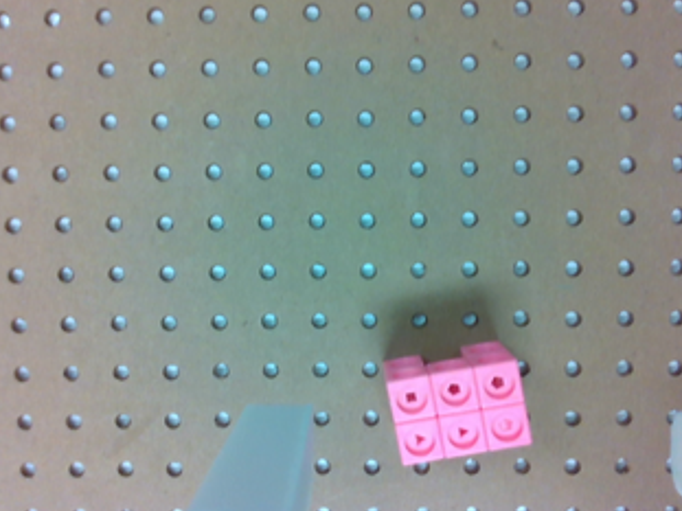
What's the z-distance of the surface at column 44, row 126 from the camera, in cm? about 33 cm
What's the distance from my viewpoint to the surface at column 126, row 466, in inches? about 14 in
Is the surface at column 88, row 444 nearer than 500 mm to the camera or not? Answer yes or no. yes
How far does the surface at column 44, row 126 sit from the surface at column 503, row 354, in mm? about 247 mm
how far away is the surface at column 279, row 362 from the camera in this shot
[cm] about 34 cm
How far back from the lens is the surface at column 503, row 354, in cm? about 31 cm
